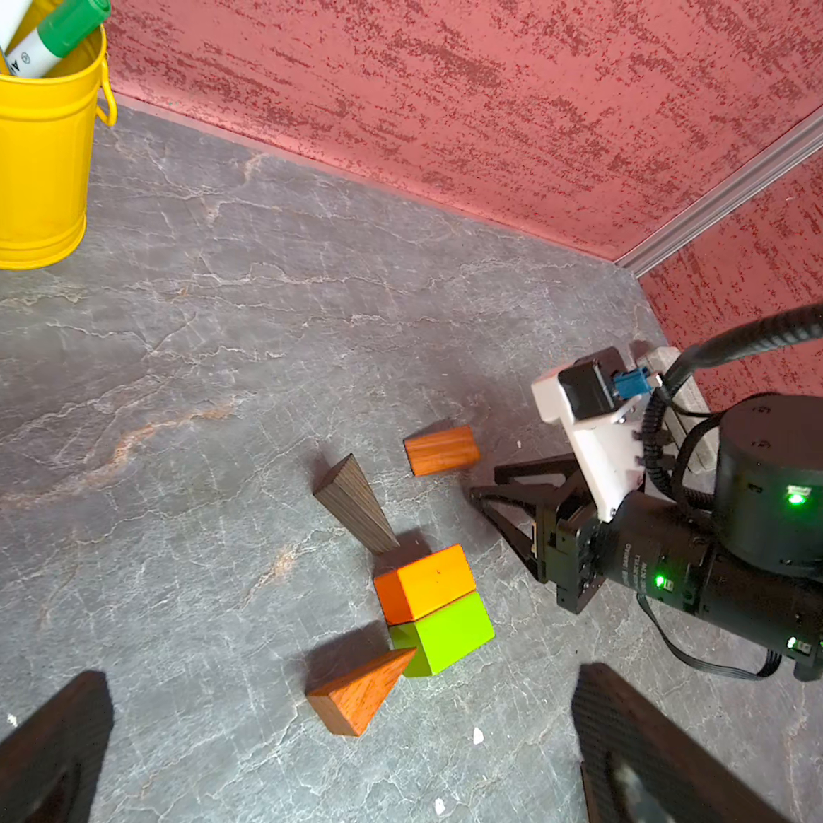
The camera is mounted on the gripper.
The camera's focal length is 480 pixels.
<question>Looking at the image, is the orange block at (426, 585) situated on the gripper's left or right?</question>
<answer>Right.</answer>
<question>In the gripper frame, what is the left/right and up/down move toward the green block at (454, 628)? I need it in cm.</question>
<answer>Right 7 centimetres; down 16 centimetres.</answer>
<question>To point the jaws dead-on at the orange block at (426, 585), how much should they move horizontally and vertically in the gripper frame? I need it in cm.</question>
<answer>Right 5 centimetres; down 14 centimetres.</answer>
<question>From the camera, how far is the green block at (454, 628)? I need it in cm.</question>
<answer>30 centimetres.</answer>
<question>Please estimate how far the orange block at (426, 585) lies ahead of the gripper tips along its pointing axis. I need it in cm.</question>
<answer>17 centimetres.</answer>
